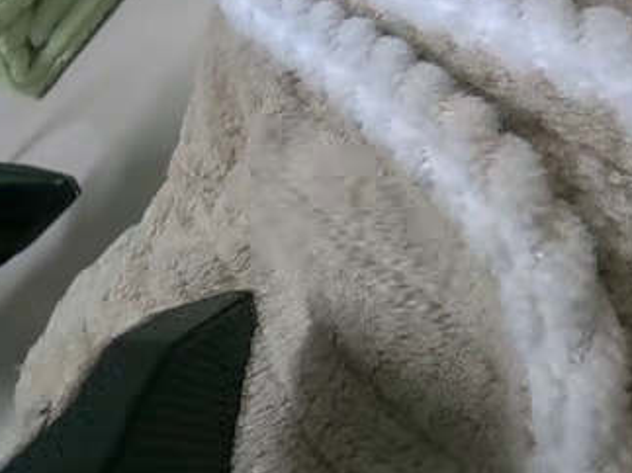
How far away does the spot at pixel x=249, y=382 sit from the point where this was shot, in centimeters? From where the picture was taken, the spot at pixel x=249, y=382 is about 10.6 cm away.
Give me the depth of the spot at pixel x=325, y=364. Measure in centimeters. From the lens, the spot at pixel x=325, y=364 is about 9.7 cm away.
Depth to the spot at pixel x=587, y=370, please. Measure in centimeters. From the viewpoint of this photo, the spot at pixel x=587, y=370 is 6.4 cm away.
